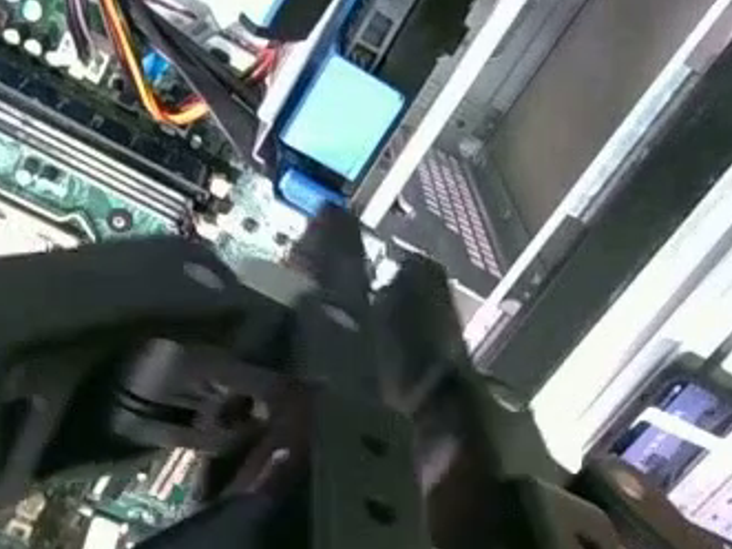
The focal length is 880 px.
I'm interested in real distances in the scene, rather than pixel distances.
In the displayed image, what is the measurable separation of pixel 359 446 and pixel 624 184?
154mm

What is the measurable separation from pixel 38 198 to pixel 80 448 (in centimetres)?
30.9

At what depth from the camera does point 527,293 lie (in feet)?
0.79

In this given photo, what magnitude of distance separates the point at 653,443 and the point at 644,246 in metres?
0.26

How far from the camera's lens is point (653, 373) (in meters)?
0.46

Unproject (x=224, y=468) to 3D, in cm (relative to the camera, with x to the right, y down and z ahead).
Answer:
(-1.7, 2.4, 10.6)

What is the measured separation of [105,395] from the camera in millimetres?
101

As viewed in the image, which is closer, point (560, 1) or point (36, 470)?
point (36, 470)

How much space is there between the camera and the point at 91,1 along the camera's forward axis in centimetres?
30.1

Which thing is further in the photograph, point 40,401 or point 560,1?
point 560,1

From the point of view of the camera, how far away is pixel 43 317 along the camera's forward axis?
3.43 inches

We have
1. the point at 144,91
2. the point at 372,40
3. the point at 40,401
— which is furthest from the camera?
the point at 144,91

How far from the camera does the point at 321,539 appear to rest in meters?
0.07

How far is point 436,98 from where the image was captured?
23.1cm

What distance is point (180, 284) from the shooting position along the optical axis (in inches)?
4.13

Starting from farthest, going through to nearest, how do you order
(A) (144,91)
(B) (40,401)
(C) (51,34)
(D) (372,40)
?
(C) (51,34), (A) (144,91), (D) (372,40), (B) (40,401)

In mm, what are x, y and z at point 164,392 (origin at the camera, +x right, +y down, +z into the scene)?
(-24, 14, 104)

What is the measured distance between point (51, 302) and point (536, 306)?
16.6 centimetres

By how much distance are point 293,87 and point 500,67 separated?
16.6 cm

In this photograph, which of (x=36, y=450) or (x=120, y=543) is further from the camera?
(x=120, y=543)

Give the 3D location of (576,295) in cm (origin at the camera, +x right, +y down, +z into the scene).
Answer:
(5.5, 0.6, 23.5)

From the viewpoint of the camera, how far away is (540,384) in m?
0.25
